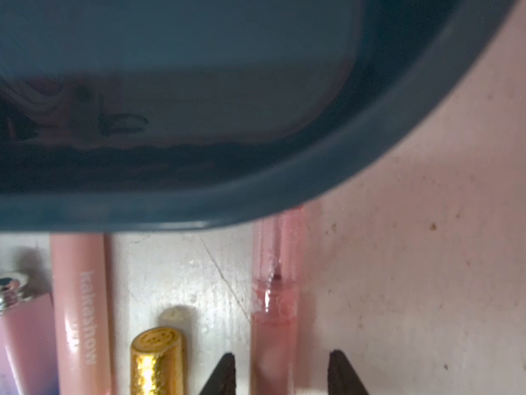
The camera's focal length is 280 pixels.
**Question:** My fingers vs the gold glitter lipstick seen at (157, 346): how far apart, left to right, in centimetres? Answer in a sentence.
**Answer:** The side-to-side move that centers the gripper on the gold glitter lipstick seen at (157, 346) is 5.0 cm to the left.

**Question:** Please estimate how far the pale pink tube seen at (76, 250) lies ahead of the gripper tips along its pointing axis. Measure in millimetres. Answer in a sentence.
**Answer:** Ignoring sideways offset, the pale pink tube seen at (76, 250) is ahead of the fingertips along the gripper's axis by 23 mm.

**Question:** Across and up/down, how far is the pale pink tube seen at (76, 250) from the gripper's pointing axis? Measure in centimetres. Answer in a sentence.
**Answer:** The in-plane displacement from the gripper axis to the pale pink tube seen at (76, 250) amounts to 7.9 cm to the left and 2.8 cm up.

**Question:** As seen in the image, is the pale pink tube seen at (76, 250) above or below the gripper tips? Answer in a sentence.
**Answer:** In the image, the pale pink tube seen at (76, 250) is above the gripper tips.

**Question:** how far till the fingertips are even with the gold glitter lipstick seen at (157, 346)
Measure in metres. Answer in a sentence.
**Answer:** Depth-wise, along the approach, the gold glitter lipstick seen at (157, 346) lies in front of the fingers by 0.010 m.

